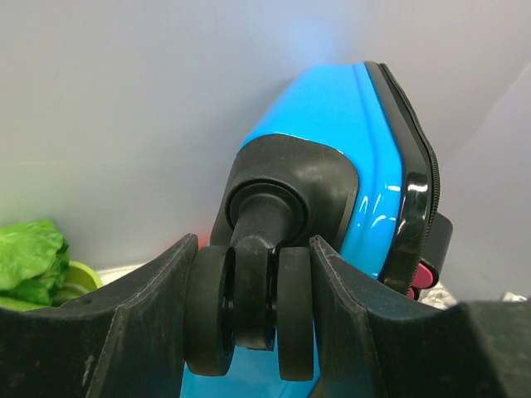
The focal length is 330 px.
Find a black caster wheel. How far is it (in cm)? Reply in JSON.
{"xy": [209, 347], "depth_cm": 11.0}
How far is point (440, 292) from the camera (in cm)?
80.7
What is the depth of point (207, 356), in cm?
11.1
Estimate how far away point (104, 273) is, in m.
0.571
